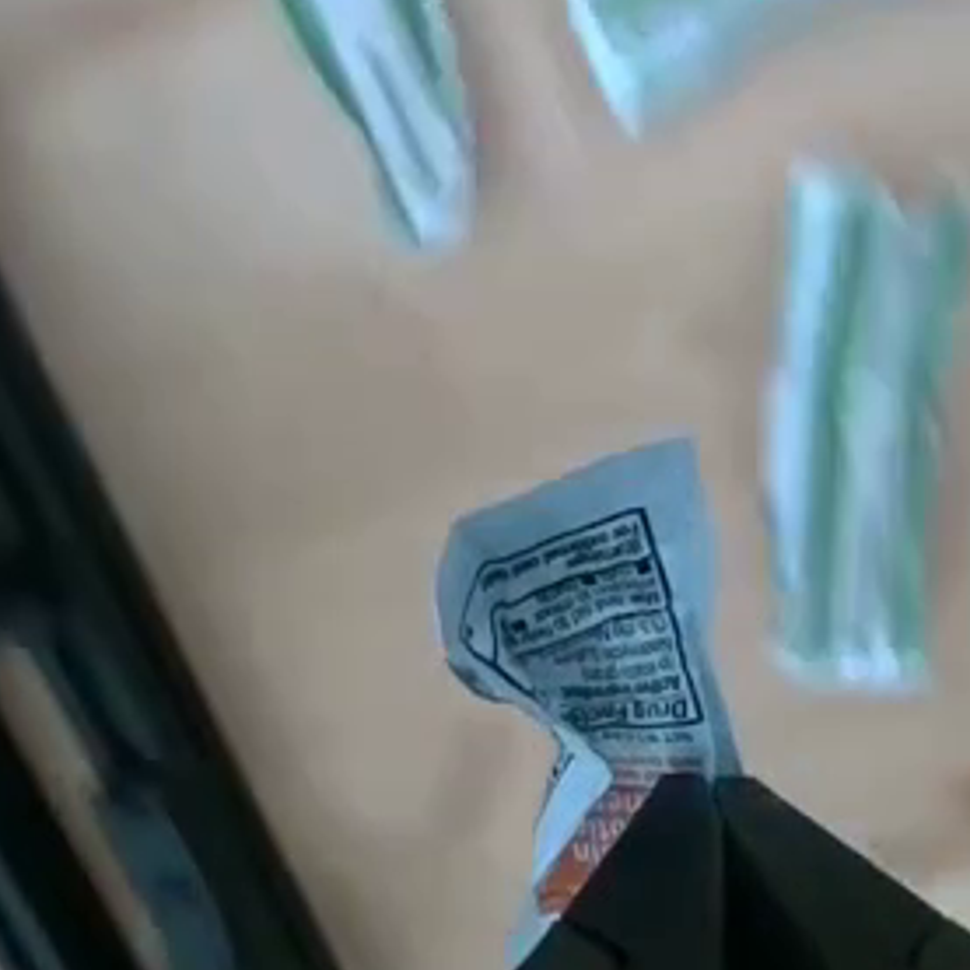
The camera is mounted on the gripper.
Would the green-printed bandage packet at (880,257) need to be nudged right or left to be horizontally centred in the image? -> left
Is the measured width of the green-printed bandage packet above 1.3 centimetres? (yes/no) -> Yes.
